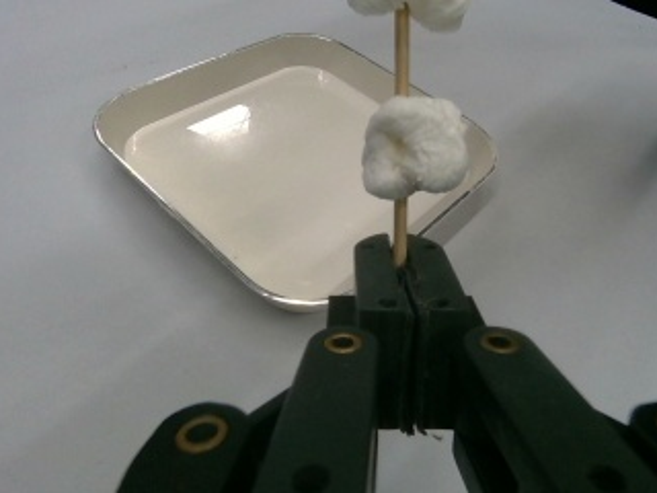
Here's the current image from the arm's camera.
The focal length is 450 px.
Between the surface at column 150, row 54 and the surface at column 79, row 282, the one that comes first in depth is the surface at column 79, row 282.
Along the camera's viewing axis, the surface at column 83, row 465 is 13 centimeters out.
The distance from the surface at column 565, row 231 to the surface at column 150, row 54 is 25 centimeters.
